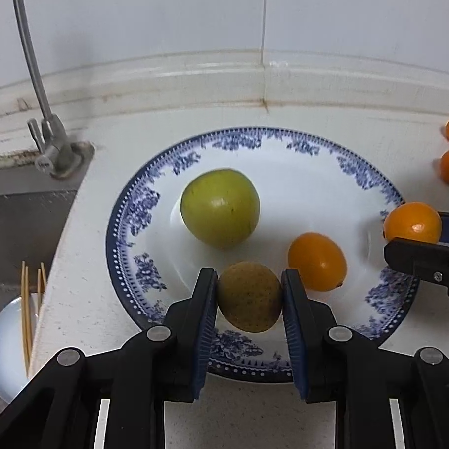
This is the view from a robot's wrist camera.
the green fruit at 220,204 grip opening:
0.05 m
camera proximity the small orange at 319,260 vs the blue-patterned plate at 311,184:
the small orange
